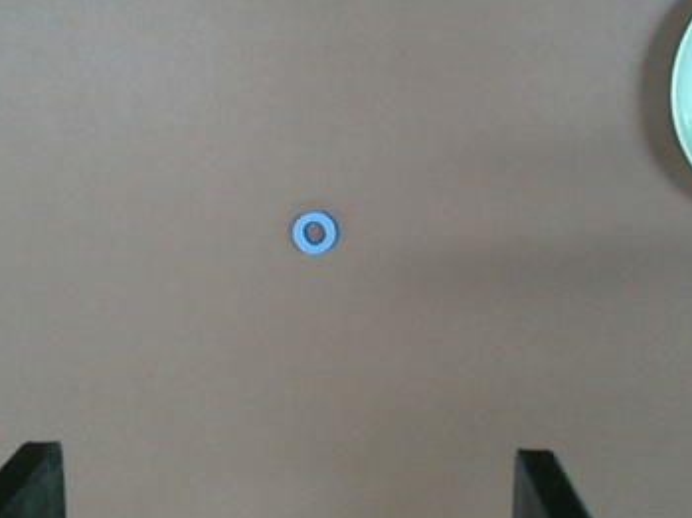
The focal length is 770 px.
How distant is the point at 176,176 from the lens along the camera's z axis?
586 millimetres

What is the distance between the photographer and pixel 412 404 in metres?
0.63

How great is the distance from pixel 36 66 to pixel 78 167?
8.2 cm

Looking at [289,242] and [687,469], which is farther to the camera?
[687,469]

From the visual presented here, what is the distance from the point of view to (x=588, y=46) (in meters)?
0.57

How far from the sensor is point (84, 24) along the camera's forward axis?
0.56m

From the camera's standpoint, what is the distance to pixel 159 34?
1.843ft

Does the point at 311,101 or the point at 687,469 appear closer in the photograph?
the point at 311,101

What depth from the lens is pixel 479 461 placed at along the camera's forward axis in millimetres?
644

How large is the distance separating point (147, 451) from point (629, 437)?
0.40 meters

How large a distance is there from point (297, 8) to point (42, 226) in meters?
0.26

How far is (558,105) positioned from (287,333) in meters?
0.28

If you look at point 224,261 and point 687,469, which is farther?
point 687,469

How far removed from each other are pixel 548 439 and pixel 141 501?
33.8 centimetres

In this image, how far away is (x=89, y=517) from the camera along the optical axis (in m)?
0.65

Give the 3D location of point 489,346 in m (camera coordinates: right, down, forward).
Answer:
(0.114, 0.069, 0.623)

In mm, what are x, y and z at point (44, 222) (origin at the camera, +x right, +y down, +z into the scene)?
(-234, -29, 591)

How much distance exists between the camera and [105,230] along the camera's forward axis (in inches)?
23.38

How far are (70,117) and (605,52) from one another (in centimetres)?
41.1

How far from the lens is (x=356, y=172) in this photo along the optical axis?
1.933ft

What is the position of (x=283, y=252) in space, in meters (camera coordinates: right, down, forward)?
(-0.049, -0.006, 0.601)
